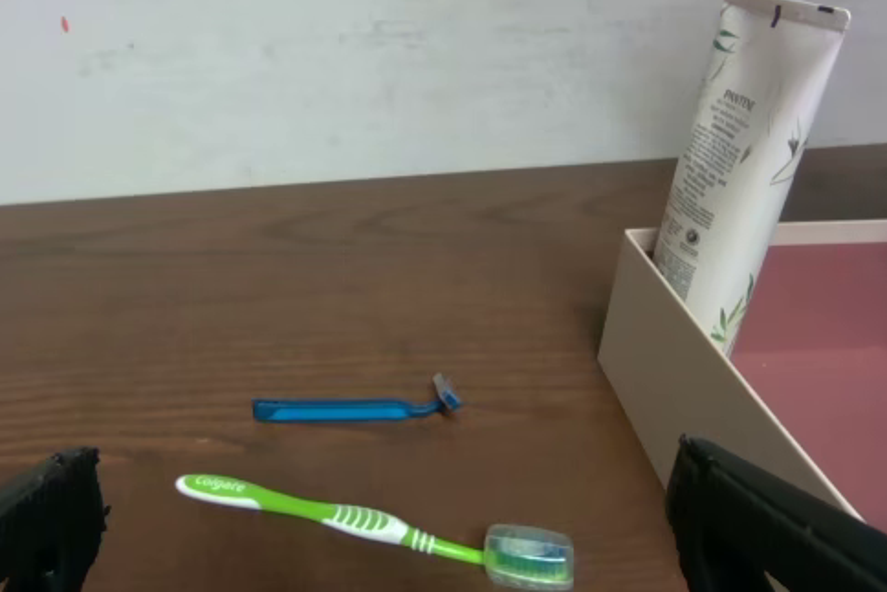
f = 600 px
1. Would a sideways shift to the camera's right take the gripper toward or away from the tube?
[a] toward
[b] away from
a
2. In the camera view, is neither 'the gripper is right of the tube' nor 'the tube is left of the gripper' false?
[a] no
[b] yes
a
